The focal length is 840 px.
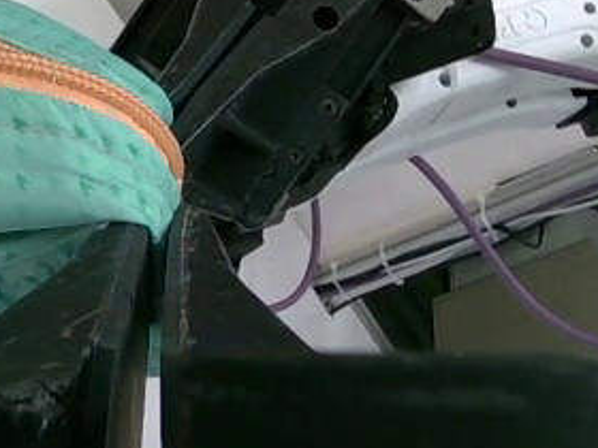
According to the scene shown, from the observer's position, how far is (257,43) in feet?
0.716

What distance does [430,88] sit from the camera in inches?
16.88

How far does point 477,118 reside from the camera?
479 mm

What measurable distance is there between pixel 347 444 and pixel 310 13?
206 millimetres

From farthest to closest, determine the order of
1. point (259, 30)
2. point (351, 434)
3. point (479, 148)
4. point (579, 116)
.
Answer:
point (479, 148), point (579, 116), point (259, 30), point (351, 434)

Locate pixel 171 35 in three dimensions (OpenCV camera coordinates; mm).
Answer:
(-39, -58, 250)

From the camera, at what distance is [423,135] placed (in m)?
0.472

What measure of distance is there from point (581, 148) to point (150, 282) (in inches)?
28.58

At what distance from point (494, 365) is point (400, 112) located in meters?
0.402

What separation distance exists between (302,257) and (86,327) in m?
0.787

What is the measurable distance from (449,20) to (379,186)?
0.529 meters

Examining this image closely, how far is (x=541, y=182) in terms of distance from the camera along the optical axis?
31.39 inches

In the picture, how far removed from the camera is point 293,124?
0.850ft

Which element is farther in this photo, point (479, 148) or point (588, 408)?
point (479, 148)

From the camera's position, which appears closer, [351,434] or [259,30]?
[351,434]

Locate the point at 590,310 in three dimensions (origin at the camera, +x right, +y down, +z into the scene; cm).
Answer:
(110.7, 32.1, 343.3)

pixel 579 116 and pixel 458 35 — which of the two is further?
pixel 579 116

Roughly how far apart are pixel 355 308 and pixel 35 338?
86.1 cm

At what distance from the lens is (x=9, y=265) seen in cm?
13.5

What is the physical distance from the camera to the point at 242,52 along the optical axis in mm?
215

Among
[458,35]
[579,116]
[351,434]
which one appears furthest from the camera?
[579,116]

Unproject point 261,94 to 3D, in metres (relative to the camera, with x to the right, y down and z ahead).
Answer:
(-0.011, -0.039, 0.251)

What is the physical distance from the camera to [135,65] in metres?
0.251
